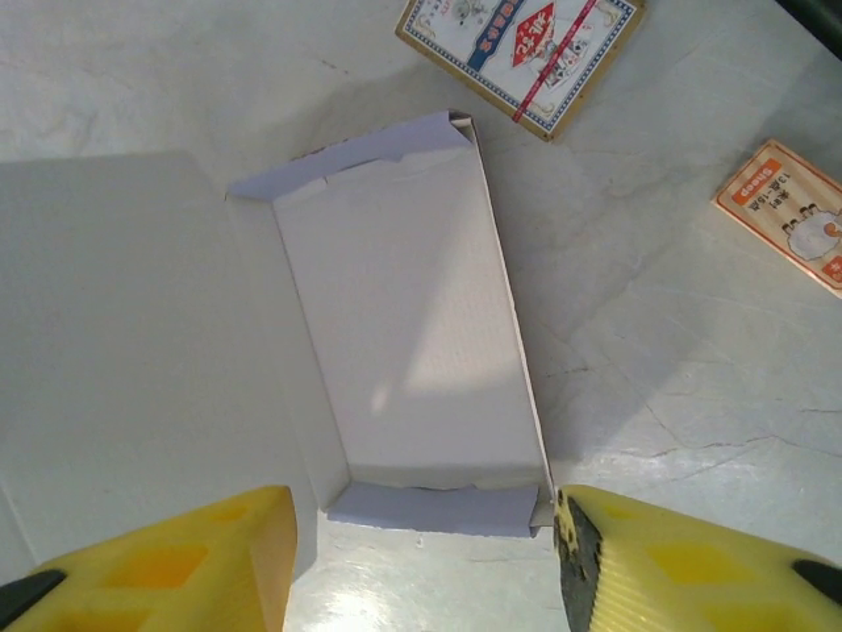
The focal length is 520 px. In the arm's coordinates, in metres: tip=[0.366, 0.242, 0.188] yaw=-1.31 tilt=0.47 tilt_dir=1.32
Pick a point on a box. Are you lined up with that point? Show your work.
Box: at (779, 196)
Where the gripper would land: (570, 311)
Offset right in the image ~ 0.075 m
Offset up in the image ~ 0.053 m
Image right, in the arm's axes = (cos(yaw), sin(yaw)) = (cos(-1.31), sin(-1.31)) = (0.258, -0.966)
Image up, in the arm's axes = (-sin(yaw), cos(yaw)) = (0.966, 0.258)
Move = offset right * image right + offset up * image up = 0.075 * (0.258, -0.966) + 0.053 * (0.966, 0.258) = (0.071, -0.059) m
New position = tip + move = (0.366, 0.242) + (0.071, -0.059) = (0.437, 0.183) m
Length of the move = sqrt(0.071**2 + (-0.059)**2) = 0.092 m
Lined up (within 0.02 m)? 0.092 >= 0.02, so no
